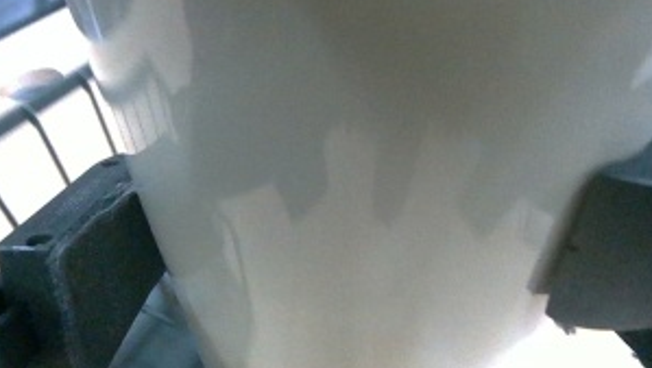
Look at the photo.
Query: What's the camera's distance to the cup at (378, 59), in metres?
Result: Around 0.044 m.
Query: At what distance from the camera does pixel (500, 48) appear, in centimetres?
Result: Pixel (500, 48) sits about 4.3 cm away.
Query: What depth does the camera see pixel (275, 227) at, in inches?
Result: It's roughly 2.4 in from the lens.
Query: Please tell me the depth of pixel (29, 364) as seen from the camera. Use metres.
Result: About 0.072 m.
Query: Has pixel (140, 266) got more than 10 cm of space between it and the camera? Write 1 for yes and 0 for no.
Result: 0
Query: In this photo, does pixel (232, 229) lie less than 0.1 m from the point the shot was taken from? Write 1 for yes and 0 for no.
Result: 1
